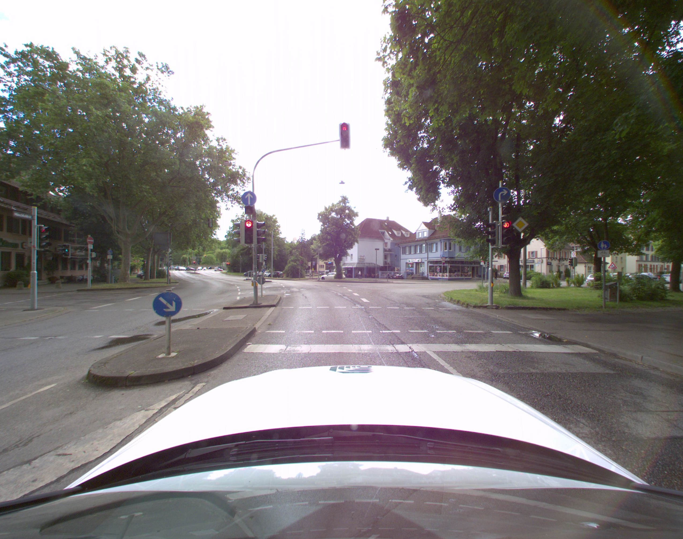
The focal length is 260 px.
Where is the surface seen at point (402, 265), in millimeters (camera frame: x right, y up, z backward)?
(12842, 901, -53777)

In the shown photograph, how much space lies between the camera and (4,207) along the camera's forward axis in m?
21.2

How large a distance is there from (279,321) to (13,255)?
30228mm

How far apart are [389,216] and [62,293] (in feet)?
195

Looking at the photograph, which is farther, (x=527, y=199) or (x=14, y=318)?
(x=527, y=199)

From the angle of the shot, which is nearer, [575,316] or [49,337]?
[49,337]

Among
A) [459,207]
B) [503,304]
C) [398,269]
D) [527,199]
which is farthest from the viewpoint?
[398,269]

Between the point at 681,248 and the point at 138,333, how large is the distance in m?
28.9

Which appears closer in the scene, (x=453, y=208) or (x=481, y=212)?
(x=481, y=212)

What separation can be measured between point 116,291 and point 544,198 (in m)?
27.2

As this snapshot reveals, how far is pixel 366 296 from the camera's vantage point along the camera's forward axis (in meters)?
14.5

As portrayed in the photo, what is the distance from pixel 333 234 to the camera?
33.3 meters

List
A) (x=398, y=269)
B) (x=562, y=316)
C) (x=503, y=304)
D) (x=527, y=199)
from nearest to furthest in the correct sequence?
(x=562, y=316) → (x=503, y=304) → (x=527, y=199) → (x=398, y=269)

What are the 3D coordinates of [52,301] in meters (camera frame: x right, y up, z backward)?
(-15.36, -1.70, -14.15)

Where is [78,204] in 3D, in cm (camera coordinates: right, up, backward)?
(-2573, 630, -2590)

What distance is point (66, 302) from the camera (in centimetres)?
1391

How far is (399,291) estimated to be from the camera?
1866 cm

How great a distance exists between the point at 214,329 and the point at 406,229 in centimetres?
6349

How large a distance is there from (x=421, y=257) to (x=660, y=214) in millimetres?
34551

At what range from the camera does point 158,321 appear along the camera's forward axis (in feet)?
26.6

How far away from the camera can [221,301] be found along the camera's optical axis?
12.9 meters

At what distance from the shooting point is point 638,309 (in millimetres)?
10627

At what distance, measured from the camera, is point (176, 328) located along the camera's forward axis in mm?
7240
